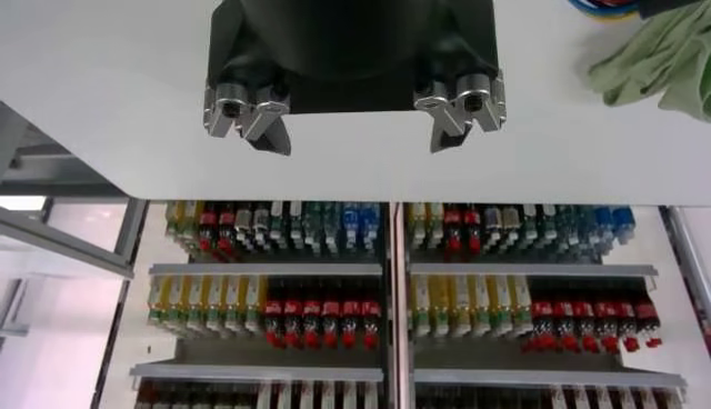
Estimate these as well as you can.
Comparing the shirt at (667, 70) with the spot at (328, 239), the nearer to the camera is the shirt at (667, 70).
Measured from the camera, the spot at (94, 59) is 1.1 ft away.
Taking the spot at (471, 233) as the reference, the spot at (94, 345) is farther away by 1.5 ft.
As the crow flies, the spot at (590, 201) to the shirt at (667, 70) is 1.0 ft.
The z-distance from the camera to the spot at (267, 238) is 4.9 ft.
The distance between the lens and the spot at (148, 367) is 4.2 ft.
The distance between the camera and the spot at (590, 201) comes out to 1.9 ft.
